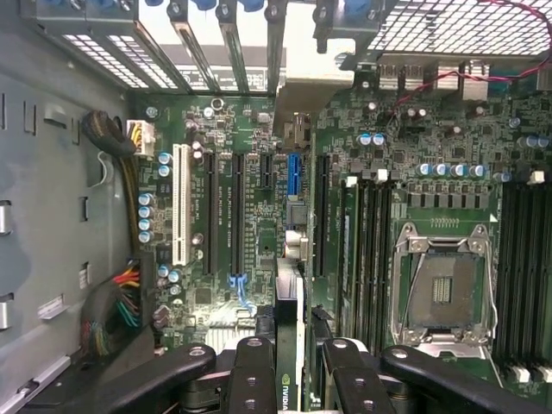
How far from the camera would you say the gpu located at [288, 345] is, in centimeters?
12.7 cm
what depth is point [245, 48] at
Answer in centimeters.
16.9 cm
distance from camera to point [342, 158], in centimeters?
25.3 cm
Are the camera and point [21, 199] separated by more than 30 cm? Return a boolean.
false
